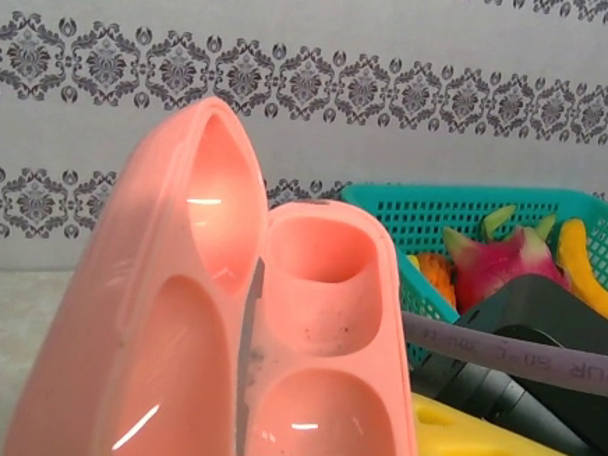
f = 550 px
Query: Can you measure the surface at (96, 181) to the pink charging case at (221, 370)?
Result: 48.7 centimeters
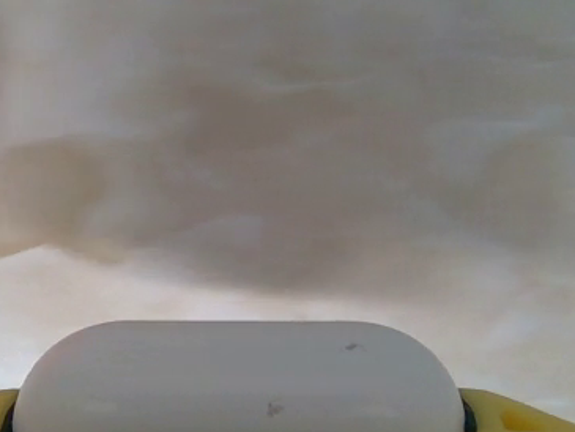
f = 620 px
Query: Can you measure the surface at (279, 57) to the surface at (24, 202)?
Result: 6.3 centimeters
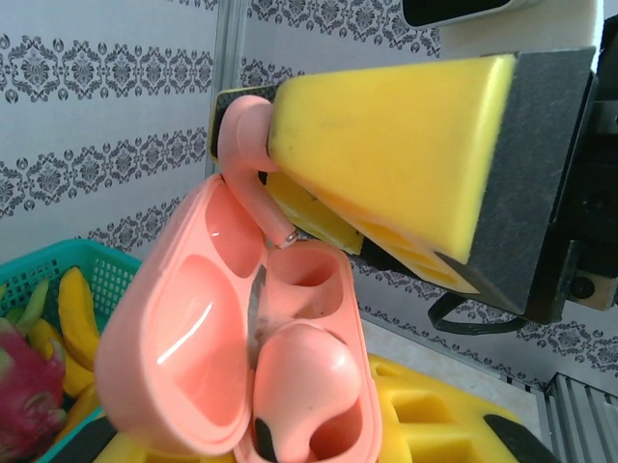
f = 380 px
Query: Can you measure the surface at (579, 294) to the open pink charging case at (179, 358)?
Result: 10.5 centimeters
